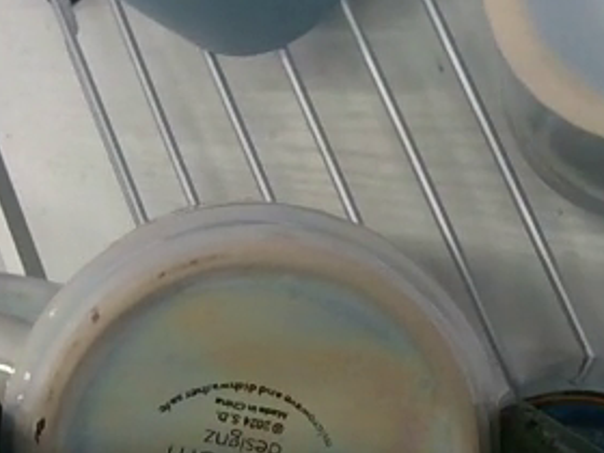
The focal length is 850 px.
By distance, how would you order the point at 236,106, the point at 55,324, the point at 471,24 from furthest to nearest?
the point at 236,106
the point at 471,24
the point at 55,324

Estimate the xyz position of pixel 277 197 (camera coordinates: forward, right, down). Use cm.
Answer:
(32.5, -1.0, -1.1)

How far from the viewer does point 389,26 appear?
1.018ft

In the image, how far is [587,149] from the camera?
0.181 meters

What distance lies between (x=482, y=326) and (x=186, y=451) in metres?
0.178

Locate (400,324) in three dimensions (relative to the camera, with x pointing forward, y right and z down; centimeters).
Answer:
(13.7, 1.6, 1.6)

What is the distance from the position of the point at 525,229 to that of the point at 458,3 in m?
0.082

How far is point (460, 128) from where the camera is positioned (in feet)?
0.983

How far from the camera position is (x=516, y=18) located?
0.498ft

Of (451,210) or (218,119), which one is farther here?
(218,119)

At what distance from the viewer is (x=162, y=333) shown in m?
0.133

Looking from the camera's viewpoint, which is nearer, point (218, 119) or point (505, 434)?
point (505, 434)

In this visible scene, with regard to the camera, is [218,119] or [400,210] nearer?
[400,210]

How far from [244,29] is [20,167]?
0.164m

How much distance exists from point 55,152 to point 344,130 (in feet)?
0.434

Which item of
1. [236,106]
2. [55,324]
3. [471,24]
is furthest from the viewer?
[236,106]

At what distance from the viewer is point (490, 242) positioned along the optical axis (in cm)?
29.4

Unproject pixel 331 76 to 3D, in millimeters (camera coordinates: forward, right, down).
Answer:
(318, 10, -54)

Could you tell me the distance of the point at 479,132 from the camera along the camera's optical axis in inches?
11.71

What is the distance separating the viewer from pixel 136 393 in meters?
0.134

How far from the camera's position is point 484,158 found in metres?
0.296

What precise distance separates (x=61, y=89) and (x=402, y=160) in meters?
0.155

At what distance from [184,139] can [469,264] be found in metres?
0.124
